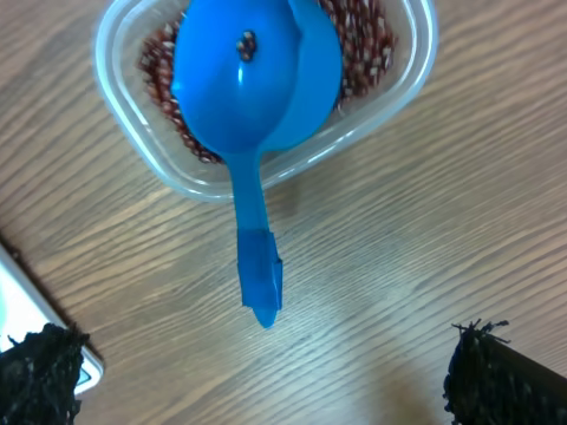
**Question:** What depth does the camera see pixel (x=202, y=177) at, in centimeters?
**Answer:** ~20.8 cm

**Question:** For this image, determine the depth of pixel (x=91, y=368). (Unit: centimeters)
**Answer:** ~30.2 cm

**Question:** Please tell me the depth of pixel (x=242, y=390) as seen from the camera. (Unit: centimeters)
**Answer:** ~33.3 cm

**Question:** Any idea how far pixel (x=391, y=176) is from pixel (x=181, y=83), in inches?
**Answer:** ~6.3 in

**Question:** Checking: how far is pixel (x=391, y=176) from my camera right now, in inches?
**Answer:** ~11.0 in

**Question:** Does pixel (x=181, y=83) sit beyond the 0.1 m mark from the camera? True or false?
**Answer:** true

